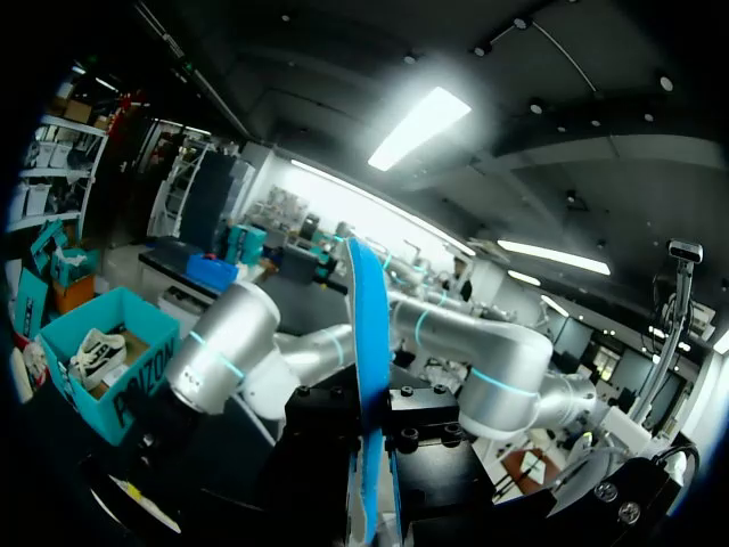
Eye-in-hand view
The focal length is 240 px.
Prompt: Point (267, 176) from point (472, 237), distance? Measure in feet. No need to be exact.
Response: Roughly 16 feet.

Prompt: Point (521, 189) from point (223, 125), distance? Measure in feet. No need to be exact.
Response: Roughly 19 feet.

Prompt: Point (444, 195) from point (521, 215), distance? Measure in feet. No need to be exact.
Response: Roughly 6 feet.

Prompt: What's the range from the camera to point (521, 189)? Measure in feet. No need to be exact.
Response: Close to 9 feet.

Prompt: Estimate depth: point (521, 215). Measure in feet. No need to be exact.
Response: It's roughly 11 feet from the lens.

